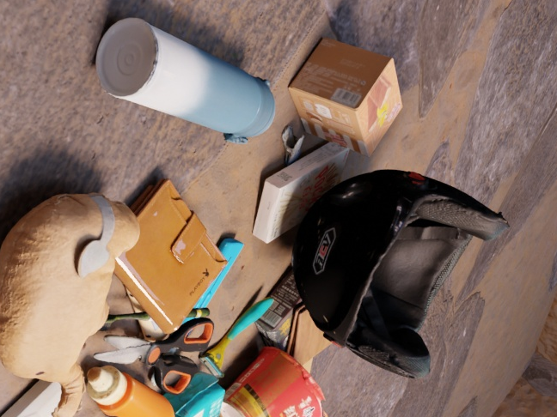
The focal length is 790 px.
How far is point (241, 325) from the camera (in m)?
1.034
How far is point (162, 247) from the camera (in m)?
0.788
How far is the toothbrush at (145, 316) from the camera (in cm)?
84.9
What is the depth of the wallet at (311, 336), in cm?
113.1
